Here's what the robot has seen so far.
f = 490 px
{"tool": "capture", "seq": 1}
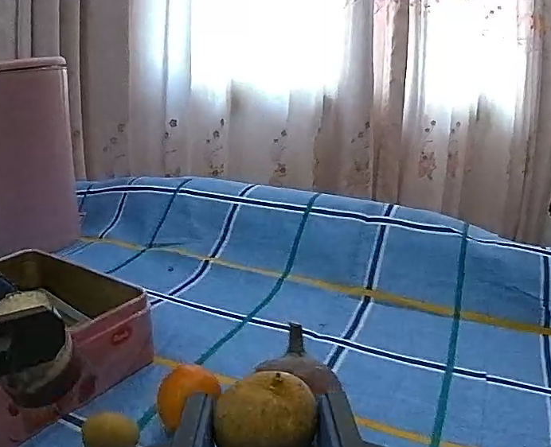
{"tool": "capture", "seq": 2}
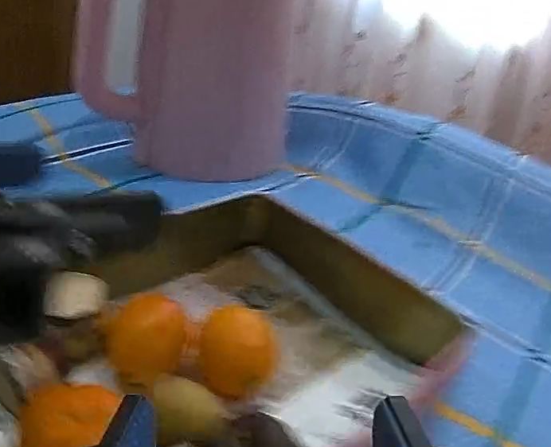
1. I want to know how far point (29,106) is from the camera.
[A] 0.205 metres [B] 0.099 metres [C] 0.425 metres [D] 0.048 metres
C
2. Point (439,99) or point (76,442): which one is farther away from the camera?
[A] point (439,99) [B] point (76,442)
A
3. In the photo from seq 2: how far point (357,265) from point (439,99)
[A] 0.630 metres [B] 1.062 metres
B
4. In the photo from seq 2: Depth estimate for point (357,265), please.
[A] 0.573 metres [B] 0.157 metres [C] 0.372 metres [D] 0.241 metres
D
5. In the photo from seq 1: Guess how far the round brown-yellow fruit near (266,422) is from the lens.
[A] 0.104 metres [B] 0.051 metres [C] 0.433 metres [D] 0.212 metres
A
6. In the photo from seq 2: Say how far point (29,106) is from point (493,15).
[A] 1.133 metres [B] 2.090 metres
A
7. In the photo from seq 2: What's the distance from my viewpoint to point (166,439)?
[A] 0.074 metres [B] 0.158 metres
B
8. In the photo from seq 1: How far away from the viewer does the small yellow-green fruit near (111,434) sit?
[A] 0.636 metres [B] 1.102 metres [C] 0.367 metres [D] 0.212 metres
D
